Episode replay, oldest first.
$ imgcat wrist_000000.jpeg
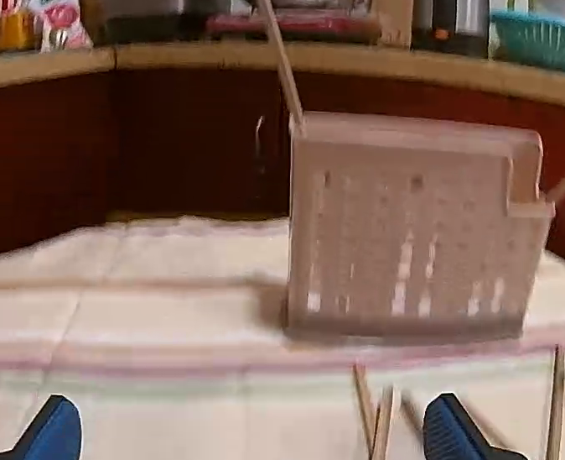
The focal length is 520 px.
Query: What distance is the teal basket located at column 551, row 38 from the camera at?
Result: about 87.0 cm
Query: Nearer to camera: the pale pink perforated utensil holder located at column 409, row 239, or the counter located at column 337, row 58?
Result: the pale pink perforated utensil holder
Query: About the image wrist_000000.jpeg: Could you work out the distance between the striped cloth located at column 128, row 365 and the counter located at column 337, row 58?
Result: about 60.2 cm
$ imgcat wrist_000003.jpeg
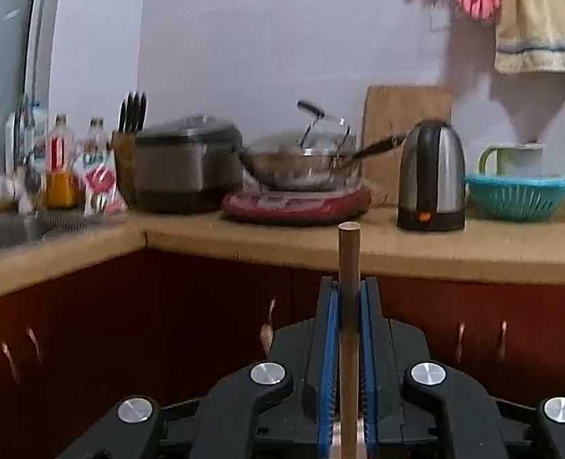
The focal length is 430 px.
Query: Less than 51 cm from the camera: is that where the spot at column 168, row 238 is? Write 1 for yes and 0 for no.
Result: 0
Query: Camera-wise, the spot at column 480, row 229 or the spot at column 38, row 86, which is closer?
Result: the spot at column 480, row 229
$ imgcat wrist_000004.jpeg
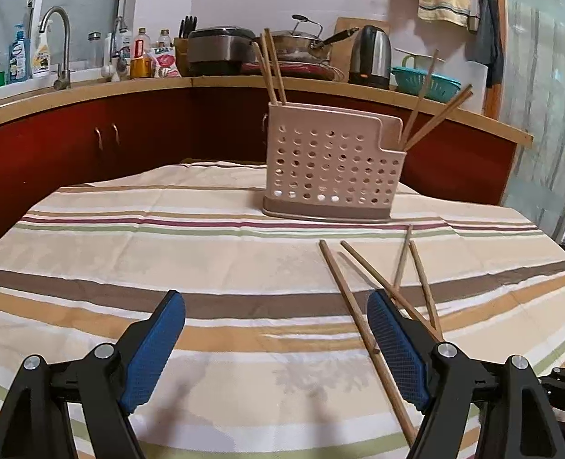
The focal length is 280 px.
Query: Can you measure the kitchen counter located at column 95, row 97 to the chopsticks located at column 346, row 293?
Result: about 77.0 cm
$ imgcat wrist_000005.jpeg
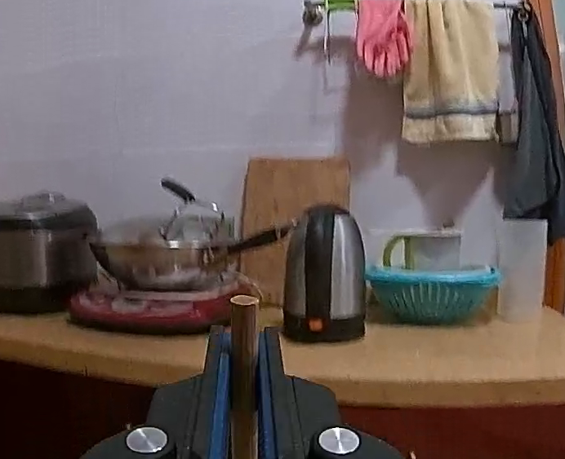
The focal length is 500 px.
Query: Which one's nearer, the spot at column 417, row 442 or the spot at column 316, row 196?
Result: the spot at column 417, row 442
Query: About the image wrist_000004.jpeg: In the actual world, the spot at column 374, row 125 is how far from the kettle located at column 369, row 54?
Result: about 64.4 cm
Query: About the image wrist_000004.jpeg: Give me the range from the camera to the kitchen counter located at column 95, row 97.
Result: about 56.7 cm
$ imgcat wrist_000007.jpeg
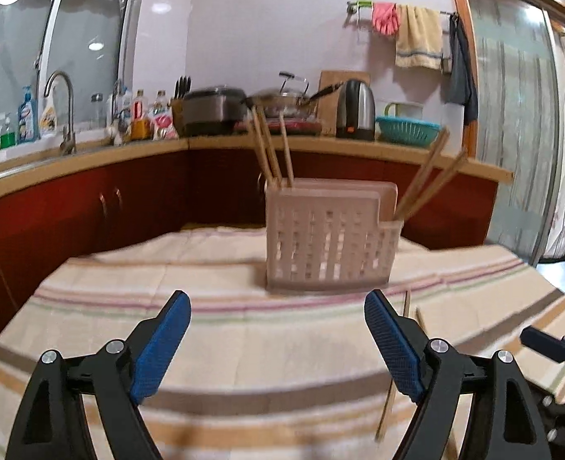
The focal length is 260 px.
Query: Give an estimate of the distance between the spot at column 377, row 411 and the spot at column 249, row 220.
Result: about 81.7 cm
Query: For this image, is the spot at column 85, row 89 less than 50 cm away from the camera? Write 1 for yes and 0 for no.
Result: 0
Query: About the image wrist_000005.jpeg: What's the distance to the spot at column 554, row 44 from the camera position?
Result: about 111.1 cm
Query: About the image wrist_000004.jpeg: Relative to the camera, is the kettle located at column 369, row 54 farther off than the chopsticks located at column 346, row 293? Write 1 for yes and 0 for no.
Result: 1
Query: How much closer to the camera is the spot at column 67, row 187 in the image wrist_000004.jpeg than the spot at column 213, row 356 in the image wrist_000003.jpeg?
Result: 53.3 cm
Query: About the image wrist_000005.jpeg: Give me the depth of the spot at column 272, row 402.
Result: about 9.3 cm
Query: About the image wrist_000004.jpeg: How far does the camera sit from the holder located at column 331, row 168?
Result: about 34.2 cm
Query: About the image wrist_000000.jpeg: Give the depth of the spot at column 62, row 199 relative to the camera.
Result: about 89.2 cm
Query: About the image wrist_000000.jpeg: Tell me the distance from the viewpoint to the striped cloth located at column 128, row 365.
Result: about 32.0 cm
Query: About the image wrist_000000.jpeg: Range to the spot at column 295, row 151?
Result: about 30.9 cm
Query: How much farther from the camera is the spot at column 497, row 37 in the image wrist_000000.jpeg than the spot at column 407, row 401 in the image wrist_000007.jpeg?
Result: 81.6 cm
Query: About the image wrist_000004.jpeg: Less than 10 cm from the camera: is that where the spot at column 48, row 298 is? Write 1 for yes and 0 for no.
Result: 0
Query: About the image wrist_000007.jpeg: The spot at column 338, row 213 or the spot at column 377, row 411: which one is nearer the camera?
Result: the spot at column 377, row 411
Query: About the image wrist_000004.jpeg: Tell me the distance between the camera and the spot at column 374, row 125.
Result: about 31.2 cm
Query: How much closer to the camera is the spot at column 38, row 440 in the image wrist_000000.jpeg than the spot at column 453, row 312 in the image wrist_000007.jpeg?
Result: 20.6 cm
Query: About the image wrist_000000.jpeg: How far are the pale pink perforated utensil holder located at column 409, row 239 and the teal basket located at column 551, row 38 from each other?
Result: about 80.7 cm
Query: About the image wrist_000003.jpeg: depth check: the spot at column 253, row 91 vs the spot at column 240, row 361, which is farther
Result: the spot at column 253, row 91
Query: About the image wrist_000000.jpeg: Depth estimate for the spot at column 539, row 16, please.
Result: about 85.6 cm
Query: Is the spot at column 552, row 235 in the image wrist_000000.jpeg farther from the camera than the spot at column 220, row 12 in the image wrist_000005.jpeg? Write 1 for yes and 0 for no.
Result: 0
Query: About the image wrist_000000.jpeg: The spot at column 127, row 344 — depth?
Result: about 34.2 cm
